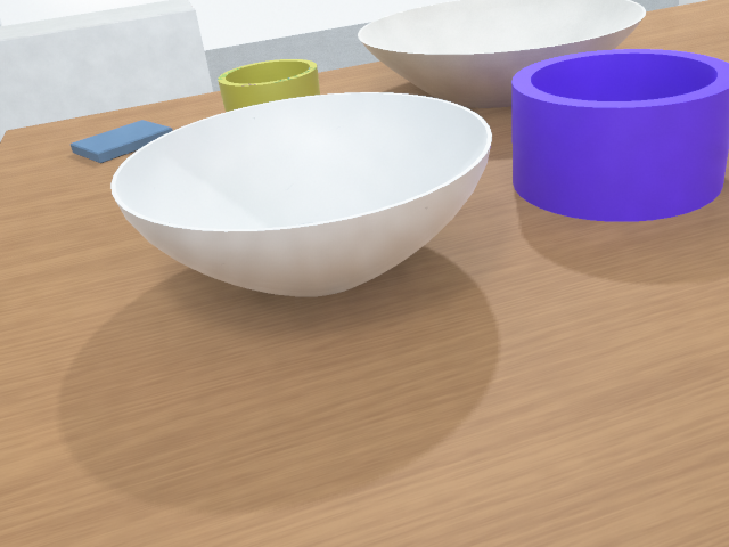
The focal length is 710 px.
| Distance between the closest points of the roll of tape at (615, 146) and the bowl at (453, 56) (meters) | 0.033 |
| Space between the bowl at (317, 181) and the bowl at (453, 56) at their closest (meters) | 0.089 |
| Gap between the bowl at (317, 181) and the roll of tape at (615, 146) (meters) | 0.031 |
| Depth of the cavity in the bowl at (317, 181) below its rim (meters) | 0.045 |
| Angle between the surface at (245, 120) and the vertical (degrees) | 13 |
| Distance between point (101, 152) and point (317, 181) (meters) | 0.178 |
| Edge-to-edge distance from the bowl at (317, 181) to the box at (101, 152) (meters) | 0.147 |
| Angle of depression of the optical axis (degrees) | 29 |
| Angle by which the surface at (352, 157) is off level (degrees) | 48 |
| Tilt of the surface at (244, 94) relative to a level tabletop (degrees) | 89 |
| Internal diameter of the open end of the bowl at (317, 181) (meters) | 0.136 |
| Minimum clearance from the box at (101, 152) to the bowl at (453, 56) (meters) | 0.133 |
